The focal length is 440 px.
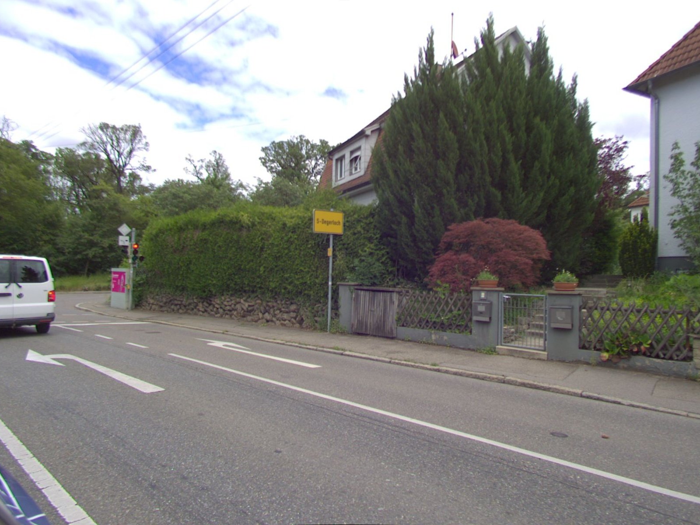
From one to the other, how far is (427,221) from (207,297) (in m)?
9.37

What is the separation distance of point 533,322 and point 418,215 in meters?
3.81

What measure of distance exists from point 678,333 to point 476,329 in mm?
3417

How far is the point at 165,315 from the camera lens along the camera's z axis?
18052 mm

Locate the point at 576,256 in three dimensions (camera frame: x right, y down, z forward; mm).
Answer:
(6964, -183, 13468)

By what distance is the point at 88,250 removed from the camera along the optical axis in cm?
4146

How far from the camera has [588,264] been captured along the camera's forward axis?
14.7m

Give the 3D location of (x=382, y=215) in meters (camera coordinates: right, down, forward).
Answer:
(0.89, -1.25, 11.80)

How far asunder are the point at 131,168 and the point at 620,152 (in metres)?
67.1

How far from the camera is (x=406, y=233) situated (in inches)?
441

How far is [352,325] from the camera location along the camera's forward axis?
37.4 ft

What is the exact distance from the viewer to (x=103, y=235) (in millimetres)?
42809

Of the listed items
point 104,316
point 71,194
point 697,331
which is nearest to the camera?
point 697,331

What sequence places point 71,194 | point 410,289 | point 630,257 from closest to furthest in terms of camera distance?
point 410,289, point 630,257, point 71,194

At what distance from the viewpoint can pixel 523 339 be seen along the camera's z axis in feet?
31.3

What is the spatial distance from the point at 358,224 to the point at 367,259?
104 centimetres

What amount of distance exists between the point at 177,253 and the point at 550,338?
45.2ft

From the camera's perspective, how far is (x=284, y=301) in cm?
1348

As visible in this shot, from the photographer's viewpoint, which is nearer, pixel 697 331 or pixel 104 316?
pixel 697 331

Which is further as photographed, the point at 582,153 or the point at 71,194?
the point at 71,194

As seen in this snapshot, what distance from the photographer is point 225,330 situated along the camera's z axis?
12559 mm

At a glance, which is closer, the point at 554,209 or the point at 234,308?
the point at 554,209

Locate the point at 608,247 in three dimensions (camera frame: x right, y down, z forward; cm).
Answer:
(894, -49, 1516)
